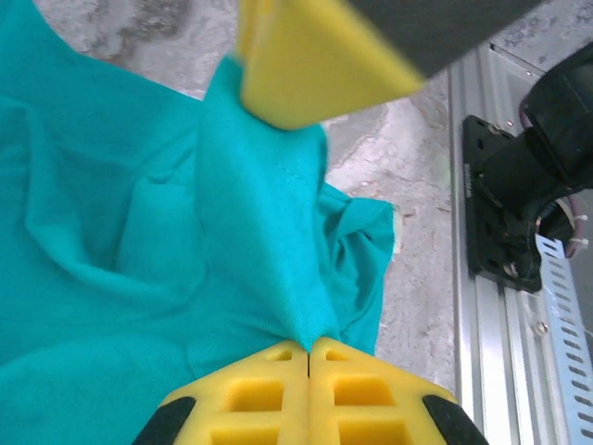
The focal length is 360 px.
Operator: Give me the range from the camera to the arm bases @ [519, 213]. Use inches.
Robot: 12.9 in
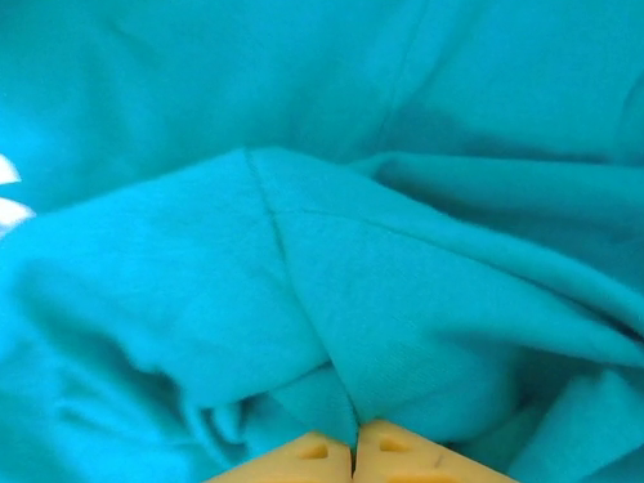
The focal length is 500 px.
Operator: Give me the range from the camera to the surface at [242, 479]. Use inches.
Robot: 2.8 in
